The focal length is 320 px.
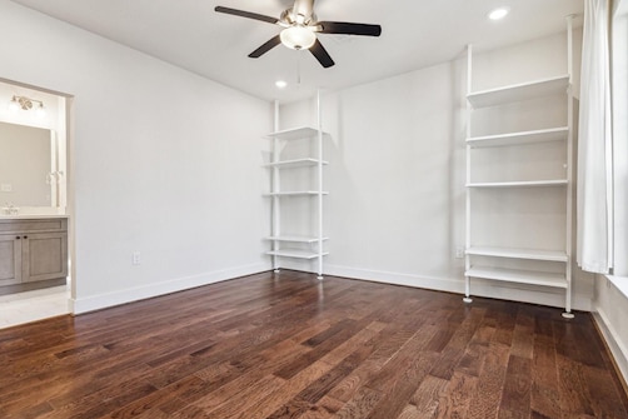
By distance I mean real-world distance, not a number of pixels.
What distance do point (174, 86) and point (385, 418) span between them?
3732 millimetres

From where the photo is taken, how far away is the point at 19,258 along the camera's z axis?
11.7 feet

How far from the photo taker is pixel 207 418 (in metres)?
1.42

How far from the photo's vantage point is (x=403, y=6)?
2.63m

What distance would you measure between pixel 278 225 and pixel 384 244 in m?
1.70

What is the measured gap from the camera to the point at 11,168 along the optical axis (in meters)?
3.87

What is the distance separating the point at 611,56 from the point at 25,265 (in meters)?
5.70

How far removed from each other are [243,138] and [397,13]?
2548 millimetres

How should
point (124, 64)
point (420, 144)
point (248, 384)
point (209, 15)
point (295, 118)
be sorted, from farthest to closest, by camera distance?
1. point (295, 118)
2. point (420, 144)
3. point (124, 64)
4. point (209, 15)
5. point (248, 384)

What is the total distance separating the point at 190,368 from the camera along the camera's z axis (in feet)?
6.13

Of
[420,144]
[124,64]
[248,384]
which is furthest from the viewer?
[420,144]

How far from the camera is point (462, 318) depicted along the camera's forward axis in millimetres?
2710

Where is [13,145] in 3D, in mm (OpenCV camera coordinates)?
(-3708, -780, 3894)

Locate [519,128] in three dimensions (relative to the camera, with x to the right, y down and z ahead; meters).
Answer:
(2.01, -0.79, 3.18)

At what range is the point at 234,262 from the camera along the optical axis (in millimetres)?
4340

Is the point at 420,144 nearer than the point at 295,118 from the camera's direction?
Yes

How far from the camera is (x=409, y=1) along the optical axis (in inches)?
101

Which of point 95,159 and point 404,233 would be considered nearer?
point 95,159

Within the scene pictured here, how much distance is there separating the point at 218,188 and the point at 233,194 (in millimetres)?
260

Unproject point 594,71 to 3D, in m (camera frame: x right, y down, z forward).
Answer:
(1.78, -0.87, 2.08)

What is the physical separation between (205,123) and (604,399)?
13.8 feet

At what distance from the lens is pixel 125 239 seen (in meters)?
3.18

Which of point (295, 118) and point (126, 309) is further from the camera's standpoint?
point (295, 118)
